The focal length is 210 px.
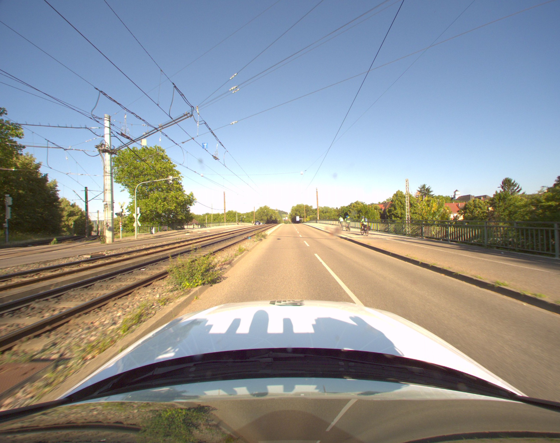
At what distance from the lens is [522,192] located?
8.66 metres

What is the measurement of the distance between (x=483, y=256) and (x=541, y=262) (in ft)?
4.44

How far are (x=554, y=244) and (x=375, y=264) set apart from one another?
5.92 m

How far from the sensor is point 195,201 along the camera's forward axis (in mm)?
39751

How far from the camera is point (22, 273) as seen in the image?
251 inches

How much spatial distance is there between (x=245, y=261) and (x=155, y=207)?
28.6 meters

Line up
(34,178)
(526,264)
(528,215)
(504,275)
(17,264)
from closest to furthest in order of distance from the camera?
1. (504,275)
2. (526,264)
3. (17,264)
4. (528,215)
5. (34,178)

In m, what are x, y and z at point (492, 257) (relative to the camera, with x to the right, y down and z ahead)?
(7.26, 1.29, 7.29)

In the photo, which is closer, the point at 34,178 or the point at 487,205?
the point at 34,178

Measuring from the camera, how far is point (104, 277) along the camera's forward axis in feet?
18.9

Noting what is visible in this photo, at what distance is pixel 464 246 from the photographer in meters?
9.97

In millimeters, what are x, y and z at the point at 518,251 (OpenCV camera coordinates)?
(9138, 1211, 8164)

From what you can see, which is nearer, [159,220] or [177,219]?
[159,220]

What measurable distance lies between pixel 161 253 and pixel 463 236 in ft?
48.9

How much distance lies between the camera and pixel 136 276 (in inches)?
238

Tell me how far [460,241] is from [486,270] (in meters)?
6.85

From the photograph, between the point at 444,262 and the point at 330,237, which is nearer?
the point at 444,262

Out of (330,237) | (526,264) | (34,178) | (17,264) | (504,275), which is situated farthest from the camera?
(34,178)

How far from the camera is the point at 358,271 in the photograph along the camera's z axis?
20.7 ft

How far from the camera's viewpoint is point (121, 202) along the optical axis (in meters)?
22.9

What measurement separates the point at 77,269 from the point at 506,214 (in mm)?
16584

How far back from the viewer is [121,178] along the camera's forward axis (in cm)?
3221

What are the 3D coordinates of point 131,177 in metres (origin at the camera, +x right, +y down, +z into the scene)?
(-22.77, -6.34, 31.20)
